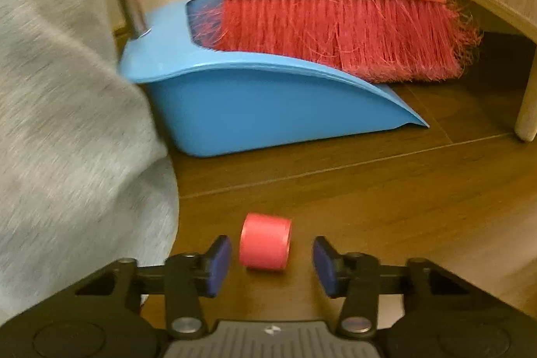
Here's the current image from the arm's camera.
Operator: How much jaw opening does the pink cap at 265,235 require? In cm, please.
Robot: roughly 2.6cm
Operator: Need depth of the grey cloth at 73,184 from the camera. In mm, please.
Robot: The grey cloth at 73,184 sits about 105mm away.
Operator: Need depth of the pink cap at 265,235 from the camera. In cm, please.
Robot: About 14.8cm.
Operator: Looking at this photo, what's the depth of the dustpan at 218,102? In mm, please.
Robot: That's 189mm.
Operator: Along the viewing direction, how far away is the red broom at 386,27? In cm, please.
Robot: Close to 23.9cm.
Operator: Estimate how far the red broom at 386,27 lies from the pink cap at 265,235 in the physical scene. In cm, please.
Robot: My estimate is 22.7cm.
